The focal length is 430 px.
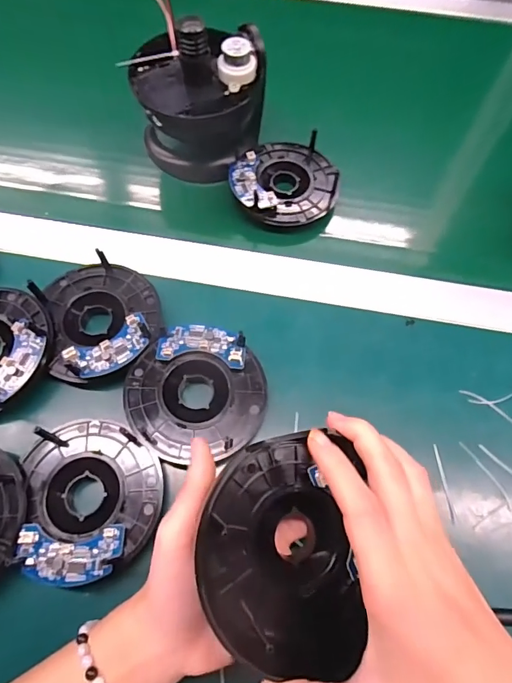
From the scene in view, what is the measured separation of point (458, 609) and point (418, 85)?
0.870m

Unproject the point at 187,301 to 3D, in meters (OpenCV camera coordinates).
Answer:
(-0.058, -0.034, 0.370)

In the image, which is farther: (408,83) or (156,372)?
(408,83)

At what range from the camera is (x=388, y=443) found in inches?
8.90

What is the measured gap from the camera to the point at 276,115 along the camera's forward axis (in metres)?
0.921

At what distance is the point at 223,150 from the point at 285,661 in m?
0.418

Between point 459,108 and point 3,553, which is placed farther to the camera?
point 459,108

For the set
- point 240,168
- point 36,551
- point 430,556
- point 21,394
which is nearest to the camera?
point 430,556

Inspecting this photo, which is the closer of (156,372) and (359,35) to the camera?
(156,372)

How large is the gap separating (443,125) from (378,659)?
886 millimetres

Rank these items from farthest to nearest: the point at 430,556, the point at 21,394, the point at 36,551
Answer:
the point at 21,394 > the point at 36,551 > the point at 430,556

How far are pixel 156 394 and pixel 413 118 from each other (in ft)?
2.627

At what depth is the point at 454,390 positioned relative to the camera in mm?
340

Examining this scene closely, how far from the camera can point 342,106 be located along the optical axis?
0.878 m

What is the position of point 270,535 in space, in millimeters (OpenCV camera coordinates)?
(8, 106, 238)

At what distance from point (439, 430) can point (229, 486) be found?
0.178m

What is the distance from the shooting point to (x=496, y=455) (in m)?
0.322

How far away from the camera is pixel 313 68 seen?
838 mm

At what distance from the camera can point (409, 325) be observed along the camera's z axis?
1.203 feet

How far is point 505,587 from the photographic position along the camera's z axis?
11.40 inches

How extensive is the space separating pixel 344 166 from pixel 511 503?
827 millimetres

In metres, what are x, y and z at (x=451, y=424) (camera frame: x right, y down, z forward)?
(0.148, 0.063, 0.330)

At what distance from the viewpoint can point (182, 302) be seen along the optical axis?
367 millimetres
